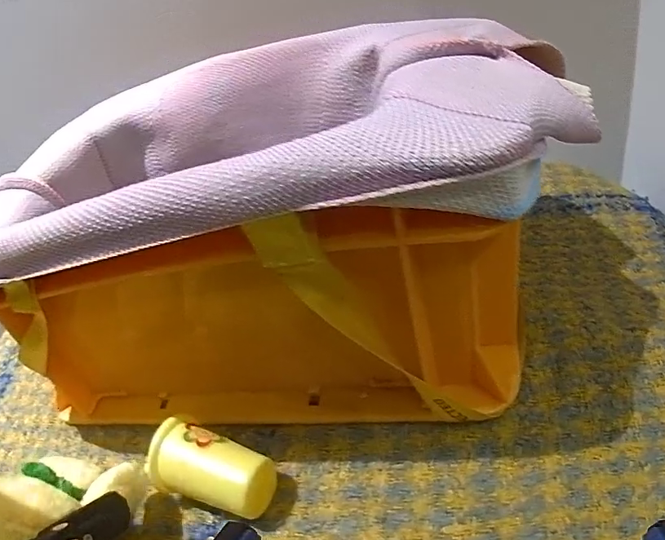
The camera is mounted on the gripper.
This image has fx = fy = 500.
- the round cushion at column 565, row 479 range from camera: 0.185 m
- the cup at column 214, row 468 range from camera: 0.209 m
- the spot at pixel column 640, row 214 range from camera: 0.314 m
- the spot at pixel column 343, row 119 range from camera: 0.298 m
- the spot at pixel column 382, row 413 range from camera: 0.229 m
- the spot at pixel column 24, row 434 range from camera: 0.294 m
